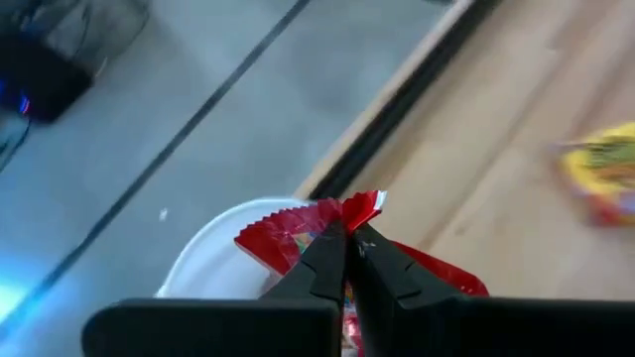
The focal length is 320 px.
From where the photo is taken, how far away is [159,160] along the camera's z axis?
5.676ft

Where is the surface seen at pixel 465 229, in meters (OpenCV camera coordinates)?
(0.124, 0.041, 0.271)

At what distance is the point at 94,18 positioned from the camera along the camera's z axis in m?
2.553

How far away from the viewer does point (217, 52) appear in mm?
1909

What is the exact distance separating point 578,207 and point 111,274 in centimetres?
181.2

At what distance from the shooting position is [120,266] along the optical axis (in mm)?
1534

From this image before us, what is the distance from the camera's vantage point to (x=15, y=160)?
2189mm

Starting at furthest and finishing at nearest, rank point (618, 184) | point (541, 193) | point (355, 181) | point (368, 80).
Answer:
point (368, 80)
point (355, 181)
point (541, 193)
point (618, 184)

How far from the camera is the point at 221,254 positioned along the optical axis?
23.1cm

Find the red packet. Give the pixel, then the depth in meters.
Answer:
(298,229), 0.110 meters

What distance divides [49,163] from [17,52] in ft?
2.256

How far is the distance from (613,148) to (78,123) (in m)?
2.632

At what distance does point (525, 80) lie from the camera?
0.304 meters

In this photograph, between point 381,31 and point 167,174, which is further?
point 167,174

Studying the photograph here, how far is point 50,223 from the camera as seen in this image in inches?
71.45

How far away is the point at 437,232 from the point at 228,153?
55.86 inches

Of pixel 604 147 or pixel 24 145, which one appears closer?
pixel 604 147

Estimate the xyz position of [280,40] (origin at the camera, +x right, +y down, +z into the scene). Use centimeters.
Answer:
(-21.6, -77.6, 176.3)
